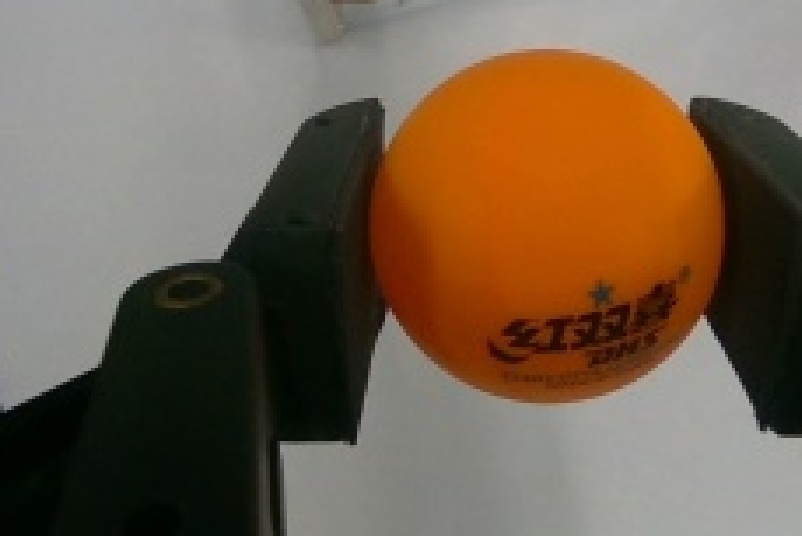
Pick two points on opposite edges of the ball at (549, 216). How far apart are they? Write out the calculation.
True size: about 4.3 cm
Opposite edges: (549, 50), (549, 401)
Apparent size = 401 - 50 = 351 px
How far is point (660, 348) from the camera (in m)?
0.09
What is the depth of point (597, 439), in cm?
27.4
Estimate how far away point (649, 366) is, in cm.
9.0
